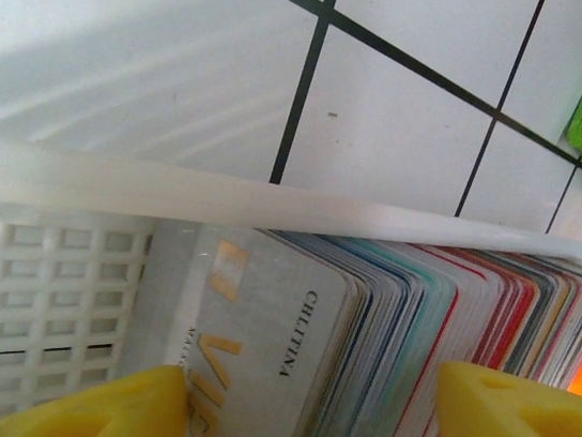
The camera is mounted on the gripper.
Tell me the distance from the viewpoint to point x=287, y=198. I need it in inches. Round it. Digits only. 3
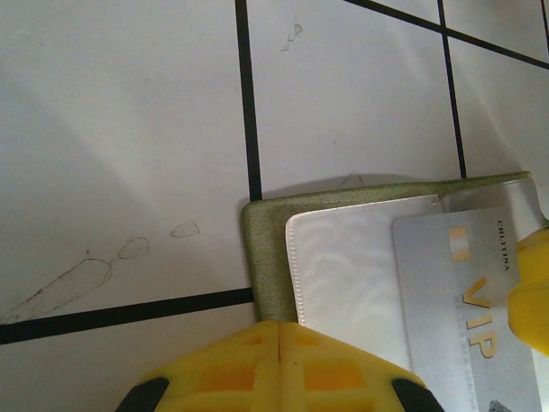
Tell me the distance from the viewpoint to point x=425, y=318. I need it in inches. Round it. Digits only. 4
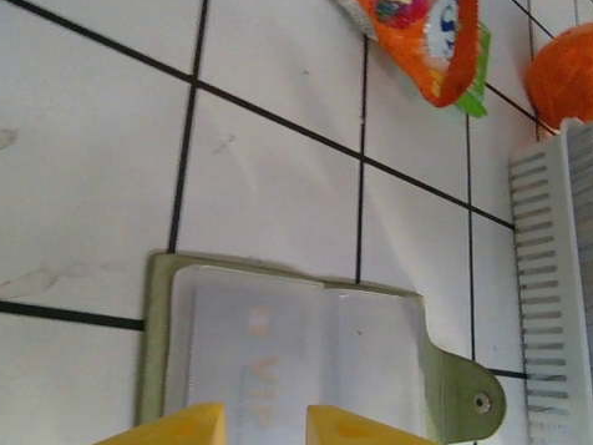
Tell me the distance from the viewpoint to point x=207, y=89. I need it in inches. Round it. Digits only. 8
